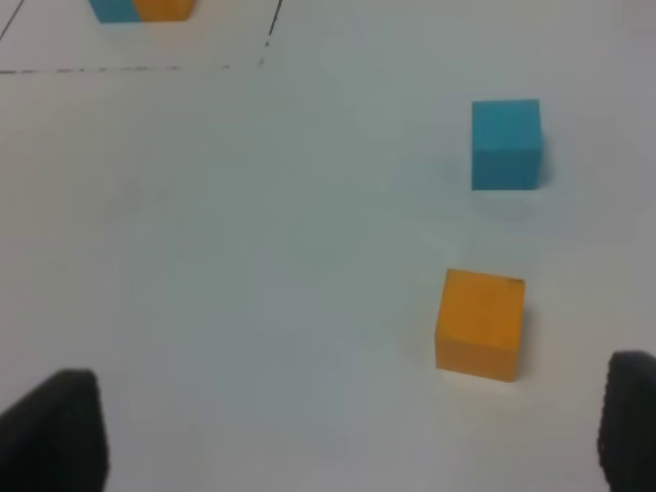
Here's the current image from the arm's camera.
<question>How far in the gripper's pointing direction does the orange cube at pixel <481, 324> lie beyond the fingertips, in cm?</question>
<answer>Approx. 20.1 centimeters.</answer>
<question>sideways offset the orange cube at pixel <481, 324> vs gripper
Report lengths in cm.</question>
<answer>Right: 7.8 centimeters.</answer>
